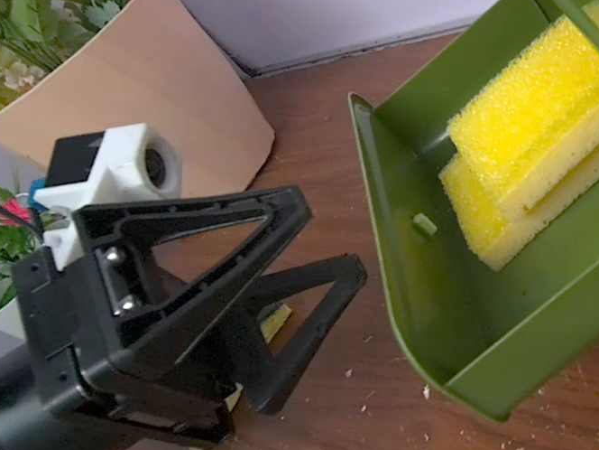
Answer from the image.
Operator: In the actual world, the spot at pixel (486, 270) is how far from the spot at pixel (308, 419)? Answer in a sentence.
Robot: My estimate is 7.7 inches.
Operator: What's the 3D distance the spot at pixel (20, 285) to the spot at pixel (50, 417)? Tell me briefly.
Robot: Close to 2.0 inches.
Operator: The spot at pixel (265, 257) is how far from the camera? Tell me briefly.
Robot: About 11.0 inches.
